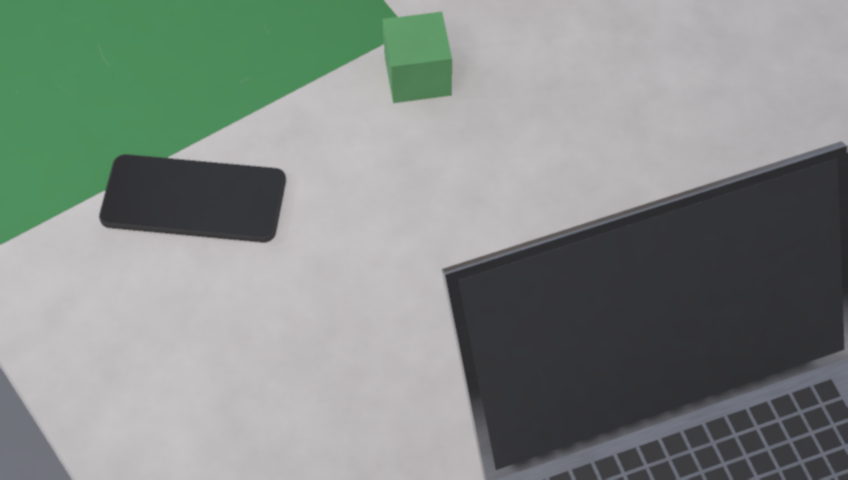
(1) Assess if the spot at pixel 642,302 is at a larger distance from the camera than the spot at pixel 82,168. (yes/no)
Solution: No.
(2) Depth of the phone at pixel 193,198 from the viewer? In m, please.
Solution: 1.31 m, roughly.
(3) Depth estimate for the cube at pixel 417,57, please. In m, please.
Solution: The camera is 1.33 m from the cube at pixel 417,57.
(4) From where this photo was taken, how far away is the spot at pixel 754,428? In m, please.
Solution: Its depth is about 1.18 m.
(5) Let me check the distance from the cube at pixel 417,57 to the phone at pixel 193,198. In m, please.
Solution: Straight line: 0.23 m.
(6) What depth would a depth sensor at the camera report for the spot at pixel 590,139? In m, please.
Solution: Maybe 1.34 m.
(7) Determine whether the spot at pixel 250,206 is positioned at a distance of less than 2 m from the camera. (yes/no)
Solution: Yes.
